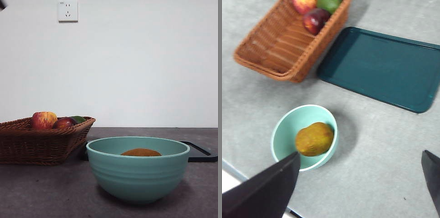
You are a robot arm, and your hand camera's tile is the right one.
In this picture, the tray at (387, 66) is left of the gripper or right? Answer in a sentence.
Aligning the TCP with the tray at (387, 66) requires a shift to the right.
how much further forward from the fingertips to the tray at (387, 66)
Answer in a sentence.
The axial distance from the jaws to the tray at (387, 66) is 0.342 metres.
